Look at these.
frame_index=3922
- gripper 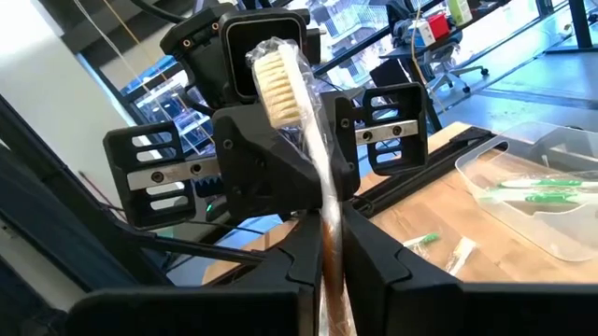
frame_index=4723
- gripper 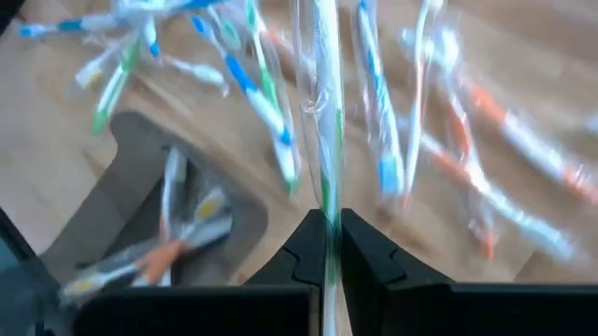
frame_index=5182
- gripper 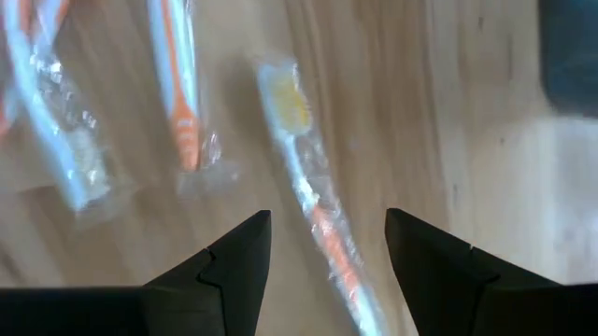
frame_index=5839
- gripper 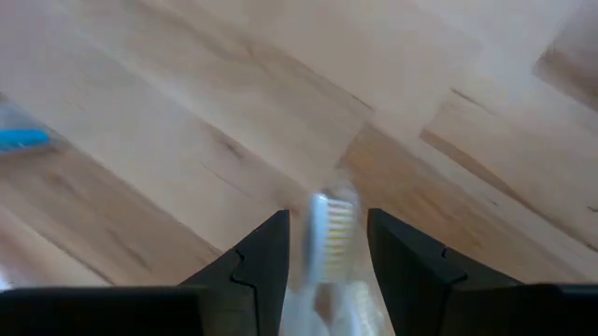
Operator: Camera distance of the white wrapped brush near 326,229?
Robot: 12.8 cm.
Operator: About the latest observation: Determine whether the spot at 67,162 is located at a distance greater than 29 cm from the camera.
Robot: No.
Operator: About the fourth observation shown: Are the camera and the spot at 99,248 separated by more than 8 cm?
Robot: Yes.
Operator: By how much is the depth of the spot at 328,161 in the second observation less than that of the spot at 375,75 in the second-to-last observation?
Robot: 3.4 cm.
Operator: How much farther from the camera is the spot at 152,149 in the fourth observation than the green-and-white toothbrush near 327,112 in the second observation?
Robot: 3.6 cm.
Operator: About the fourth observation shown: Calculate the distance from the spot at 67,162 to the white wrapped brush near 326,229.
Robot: 12.5 cm.
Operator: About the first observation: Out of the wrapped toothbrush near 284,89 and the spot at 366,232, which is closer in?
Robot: The spot at 366,232.
